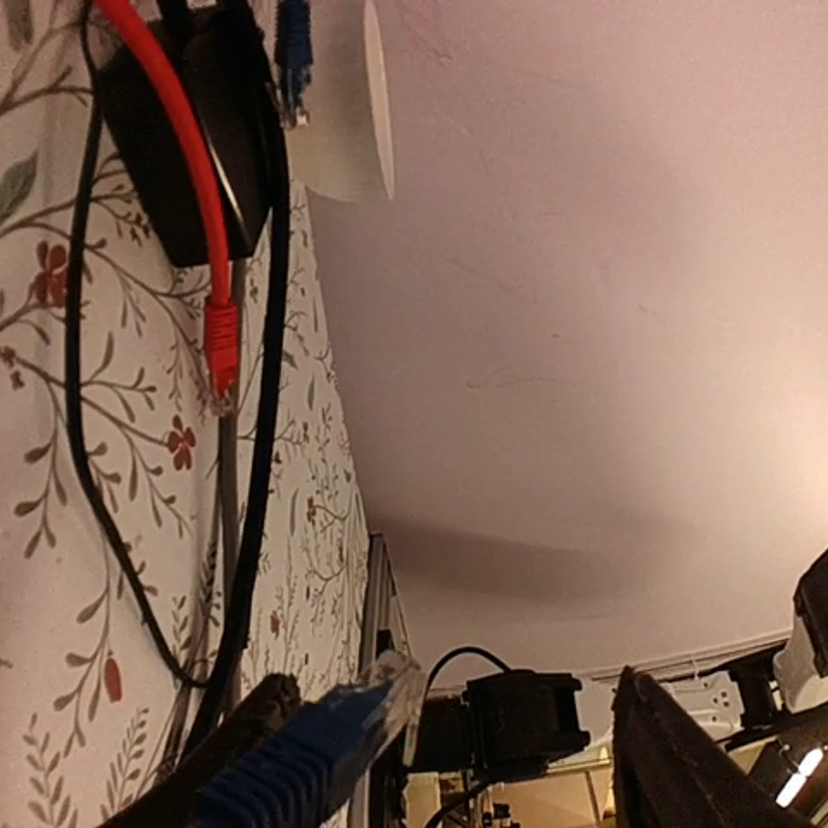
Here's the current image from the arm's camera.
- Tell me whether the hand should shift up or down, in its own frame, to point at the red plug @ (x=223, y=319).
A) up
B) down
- A)
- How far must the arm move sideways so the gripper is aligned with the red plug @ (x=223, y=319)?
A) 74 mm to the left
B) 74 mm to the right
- A)
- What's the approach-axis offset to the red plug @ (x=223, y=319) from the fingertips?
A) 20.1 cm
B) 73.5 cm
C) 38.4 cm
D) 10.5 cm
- D)
